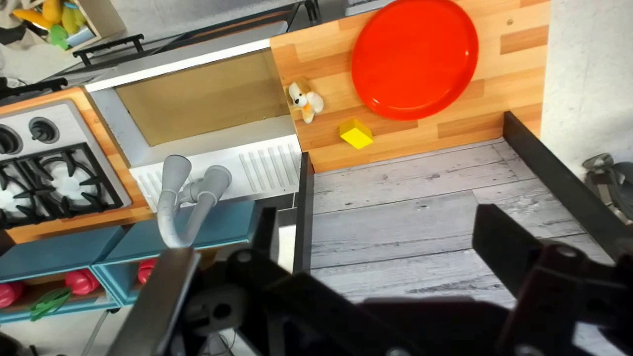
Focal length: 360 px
Give me the width of the yellow block at (356, 133), please. Say it as you would aloud.
=> four centimetres
Longest side of the yellow block at (356, 133) — how long? Say it as you would aloud.
=> six centimetres
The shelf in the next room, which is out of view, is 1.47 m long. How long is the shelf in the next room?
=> 1.47 m
i need the depth for the yellow block at (356, 133)
Say it as you would aloud.
=> fifty-seven centimetres
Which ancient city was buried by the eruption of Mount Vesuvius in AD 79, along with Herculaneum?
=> Pompeii
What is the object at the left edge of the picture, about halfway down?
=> It is a toy stove with black burner grates.
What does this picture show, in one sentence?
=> It shows a toy kitchen seen from above by a robot's wrist camera, with a sink, a stove and a wooden countertop holding a few items.
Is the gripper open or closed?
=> The gripper is open.
